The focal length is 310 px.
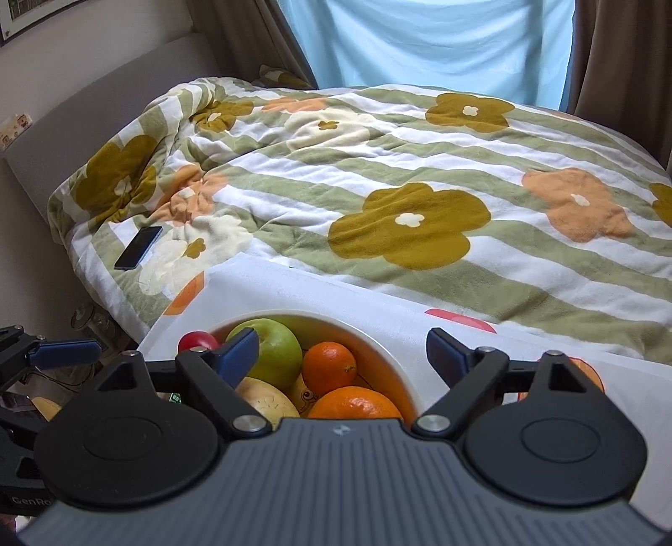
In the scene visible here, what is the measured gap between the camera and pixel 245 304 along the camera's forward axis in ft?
0.91

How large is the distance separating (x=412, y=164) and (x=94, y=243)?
85.6 centimetres

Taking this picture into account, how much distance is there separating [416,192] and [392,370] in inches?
19.82

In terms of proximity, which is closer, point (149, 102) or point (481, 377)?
point (481, 377)

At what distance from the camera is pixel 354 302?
0.890 ft

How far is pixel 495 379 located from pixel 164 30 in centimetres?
168.2

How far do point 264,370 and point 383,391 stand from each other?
7.5 cm

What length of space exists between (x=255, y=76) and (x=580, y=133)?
4.906ft

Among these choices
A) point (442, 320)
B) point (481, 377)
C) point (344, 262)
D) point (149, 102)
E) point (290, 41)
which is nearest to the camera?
point (481, 377)

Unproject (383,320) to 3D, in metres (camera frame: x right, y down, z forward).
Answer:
(0.035, 0.050, 0.247)

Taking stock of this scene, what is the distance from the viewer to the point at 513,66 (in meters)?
0.98

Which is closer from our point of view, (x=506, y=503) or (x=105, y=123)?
(x=506, y=503)

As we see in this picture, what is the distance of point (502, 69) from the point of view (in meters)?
1.01

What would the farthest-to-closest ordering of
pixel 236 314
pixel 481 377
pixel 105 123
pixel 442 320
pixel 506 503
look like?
pixel 105 123 > pixel 236 314 > pixel 442 320 > pixel 481 377 > pixel 506 503

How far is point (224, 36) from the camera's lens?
1210mm

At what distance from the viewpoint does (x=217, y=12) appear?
42.77 inches

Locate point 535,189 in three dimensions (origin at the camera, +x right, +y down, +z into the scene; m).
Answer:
(0.431, -0.152, 0.583)

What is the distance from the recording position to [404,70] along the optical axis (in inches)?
47.32

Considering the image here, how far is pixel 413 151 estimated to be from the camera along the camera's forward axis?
75.5 centimetres

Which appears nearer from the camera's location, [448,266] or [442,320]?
[442,320]

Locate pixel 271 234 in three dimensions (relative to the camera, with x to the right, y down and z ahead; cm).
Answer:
(-14.1, -4.9, 63.3)

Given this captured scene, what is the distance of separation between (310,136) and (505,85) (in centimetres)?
91.6

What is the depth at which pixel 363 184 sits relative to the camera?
694 mm
